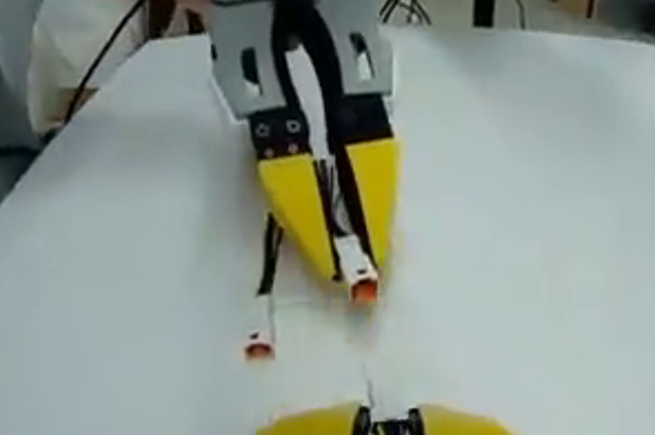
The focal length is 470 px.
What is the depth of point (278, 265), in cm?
20.5
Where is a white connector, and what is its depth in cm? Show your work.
Position in the image: (358, 274)
Endpoints: (346, 236), (369, 303)
Size in the image = √((369 − 346)² + (303 − 236)²) = 71 px
Actual size ≈ 2.7 cm
Depth = focal length × actual size ÷ size in the image = 470 × 2.7 ÷ 71 = 17.9 cm
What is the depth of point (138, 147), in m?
0.295
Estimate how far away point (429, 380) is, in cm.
15.8
